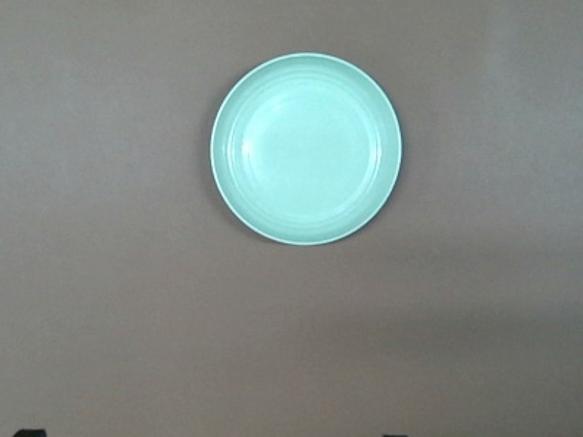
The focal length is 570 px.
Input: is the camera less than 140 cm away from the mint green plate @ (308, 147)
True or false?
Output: True
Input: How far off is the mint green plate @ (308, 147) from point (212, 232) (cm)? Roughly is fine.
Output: 14 cm
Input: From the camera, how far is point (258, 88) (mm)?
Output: 605 mm
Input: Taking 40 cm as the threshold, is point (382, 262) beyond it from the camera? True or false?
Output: True
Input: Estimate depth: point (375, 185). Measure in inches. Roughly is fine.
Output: 24 in
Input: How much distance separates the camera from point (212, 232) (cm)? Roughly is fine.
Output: 62 cm
